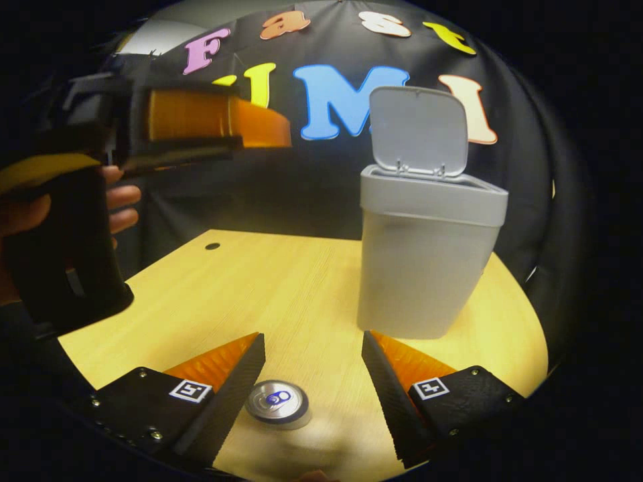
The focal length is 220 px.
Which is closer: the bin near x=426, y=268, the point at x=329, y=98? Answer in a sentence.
Between the point at x=329, y=98 and the bin near x=426, y=268, the nearer to the camera turns out to be the bin near x=426, y=268.
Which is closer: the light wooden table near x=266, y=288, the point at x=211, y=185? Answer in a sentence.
Between the point at x=211, y=185 and the light wooden table near x=266, y=288, the nearer to the camera turns out to be the light wooden table near x=266, y=288.
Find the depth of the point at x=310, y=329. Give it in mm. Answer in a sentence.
The estimated depth of the point at x=310, y=329 from the camera is 345 mm.
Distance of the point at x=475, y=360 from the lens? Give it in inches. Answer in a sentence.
The point at x=475, y=360 is at a depth of 9.4 in.
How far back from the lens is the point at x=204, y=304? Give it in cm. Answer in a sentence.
In camera coordinates, the point at x=204, y=304 has a depth of 39.1 cm.
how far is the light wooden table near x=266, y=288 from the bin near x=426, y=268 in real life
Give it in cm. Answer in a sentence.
The distance separating the bin near x=426, y=268 and the light wooden table near x=266, y=288 is roughly 33.9 cm.
